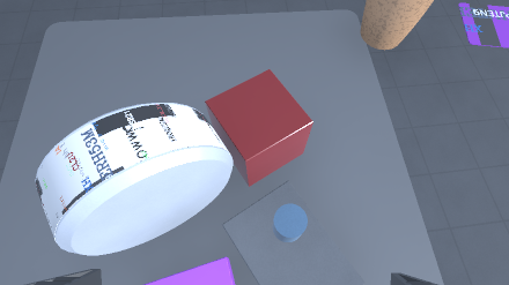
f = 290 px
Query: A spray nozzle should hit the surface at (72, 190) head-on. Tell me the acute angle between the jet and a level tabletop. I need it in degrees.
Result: 64 deg.
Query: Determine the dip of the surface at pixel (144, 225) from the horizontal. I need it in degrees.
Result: 90 deg.
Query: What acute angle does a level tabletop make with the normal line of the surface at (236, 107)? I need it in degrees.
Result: 90 deg.
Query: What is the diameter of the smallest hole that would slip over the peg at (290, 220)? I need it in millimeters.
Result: 17 millimeters.
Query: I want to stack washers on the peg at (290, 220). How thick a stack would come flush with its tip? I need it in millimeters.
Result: 19 millimeters.
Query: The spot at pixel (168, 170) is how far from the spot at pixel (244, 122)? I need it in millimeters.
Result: 58 millimeters.
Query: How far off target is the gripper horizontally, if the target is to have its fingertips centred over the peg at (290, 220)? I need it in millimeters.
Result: 37 millimeters.
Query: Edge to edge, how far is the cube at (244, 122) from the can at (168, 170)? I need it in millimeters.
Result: 5 millimeters.
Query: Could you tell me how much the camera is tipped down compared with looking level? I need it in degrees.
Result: 64 deg.
